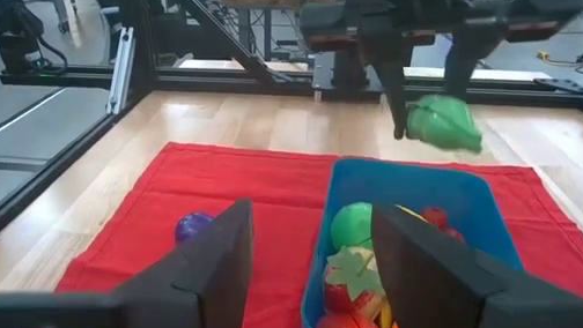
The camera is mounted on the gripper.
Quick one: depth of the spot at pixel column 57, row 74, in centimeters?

It's about 65.3 centimeters away.

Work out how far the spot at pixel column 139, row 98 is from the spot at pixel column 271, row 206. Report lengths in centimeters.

Estimated: 36.3 centimeters.

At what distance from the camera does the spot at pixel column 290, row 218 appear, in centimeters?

36.7 centimeters from the camera.

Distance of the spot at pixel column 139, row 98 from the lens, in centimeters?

Somewhere near 61.2 centimeters.

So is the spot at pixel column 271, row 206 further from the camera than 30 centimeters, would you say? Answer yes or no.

Yes

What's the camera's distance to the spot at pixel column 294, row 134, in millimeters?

Somewhere near 519 millimeters.

